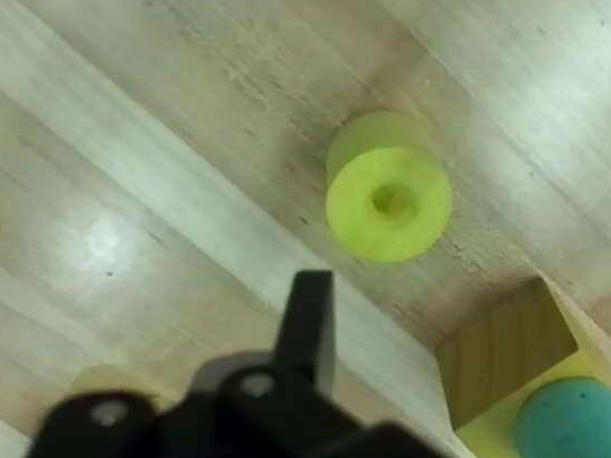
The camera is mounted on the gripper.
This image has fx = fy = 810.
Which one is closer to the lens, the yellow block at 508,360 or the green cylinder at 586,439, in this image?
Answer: the green cylinder
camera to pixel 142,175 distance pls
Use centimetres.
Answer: around 27.9 centimetres
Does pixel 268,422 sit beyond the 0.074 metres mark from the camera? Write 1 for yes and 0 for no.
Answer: 1
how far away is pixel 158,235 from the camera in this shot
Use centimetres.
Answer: around 28.8 centimetres
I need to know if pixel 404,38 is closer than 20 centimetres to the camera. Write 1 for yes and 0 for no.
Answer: 0
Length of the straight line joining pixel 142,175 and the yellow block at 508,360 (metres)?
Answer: around 0.137 metres
